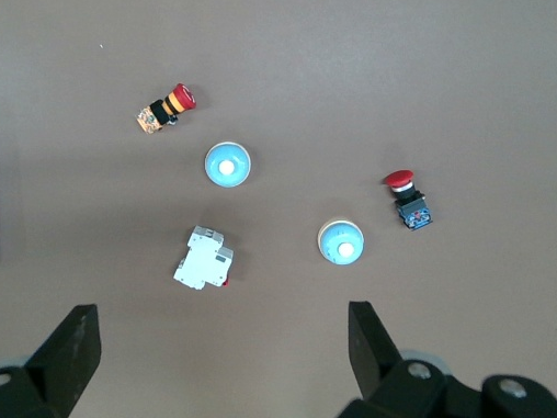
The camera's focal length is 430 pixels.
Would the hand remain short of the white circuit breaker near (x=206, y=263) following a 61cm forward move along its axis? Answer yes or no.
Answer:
no
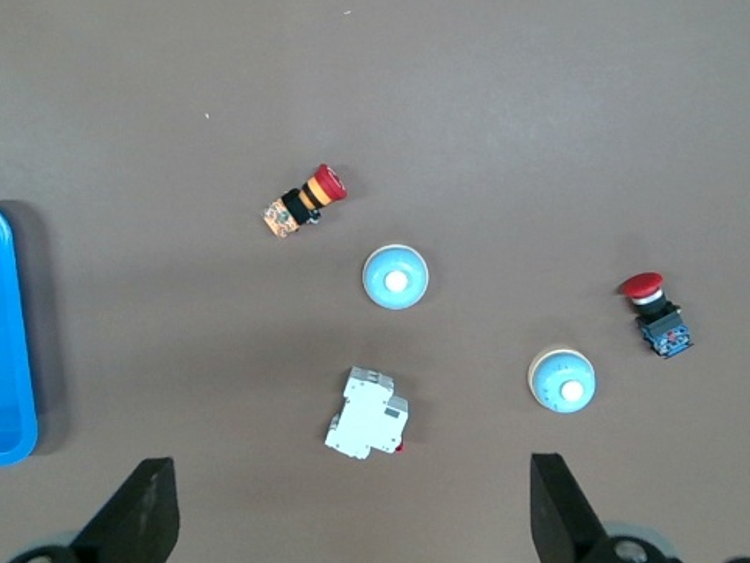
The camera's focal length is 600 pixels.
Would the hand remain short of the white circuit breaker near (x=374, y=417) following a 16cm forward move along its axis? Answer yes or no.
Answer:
yes
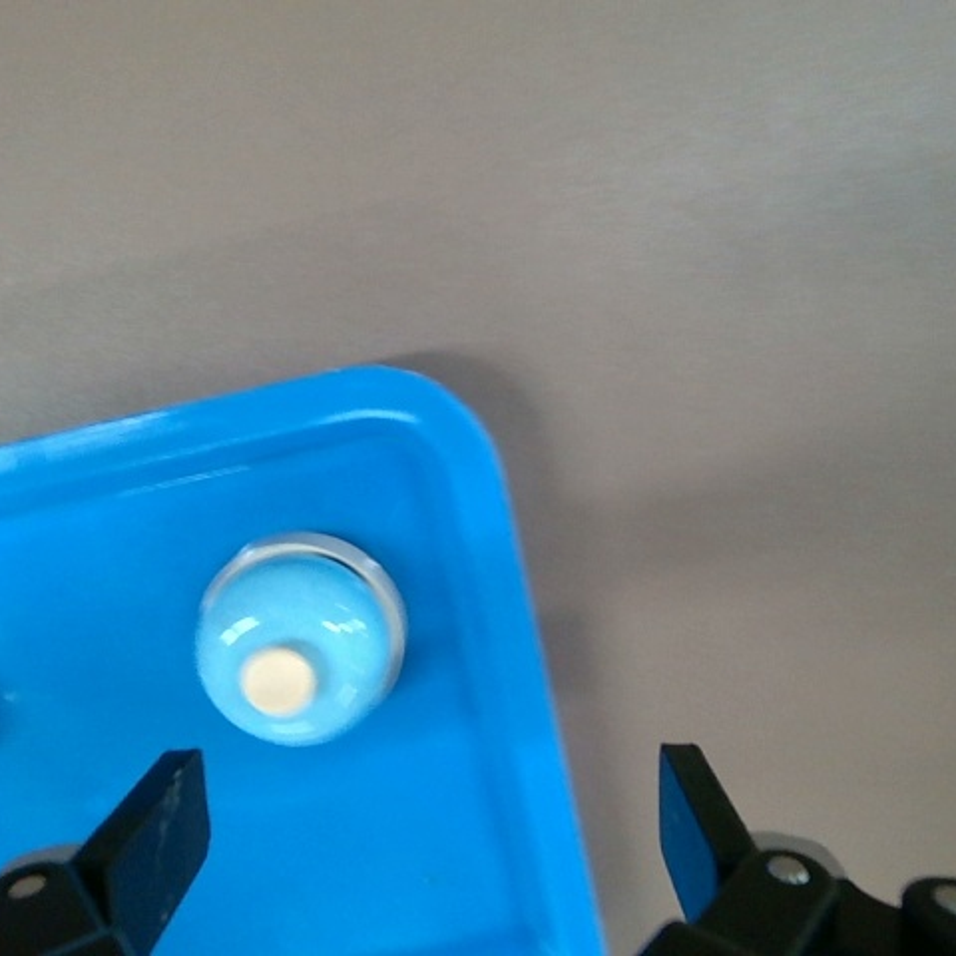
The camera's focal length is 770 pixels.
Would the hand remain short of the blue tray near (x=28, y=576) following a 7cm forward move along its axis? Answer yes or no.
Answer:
yes
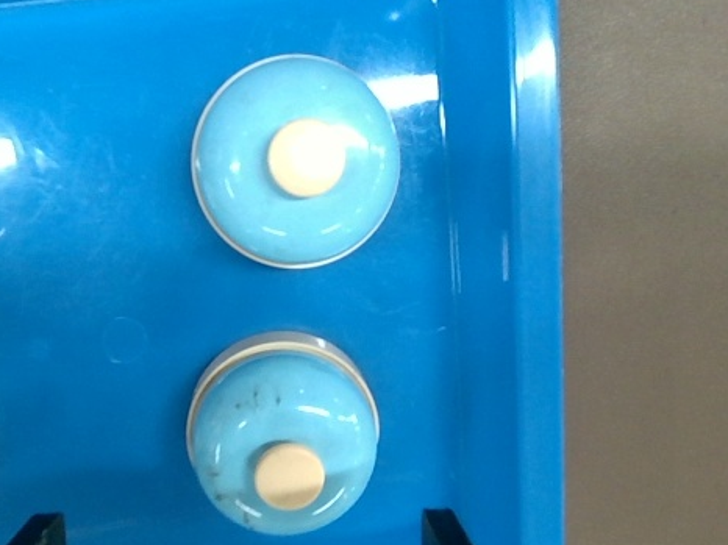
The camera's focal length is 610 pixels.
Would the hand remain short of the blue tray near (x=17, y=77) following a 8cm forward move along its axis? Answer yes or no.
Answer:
no
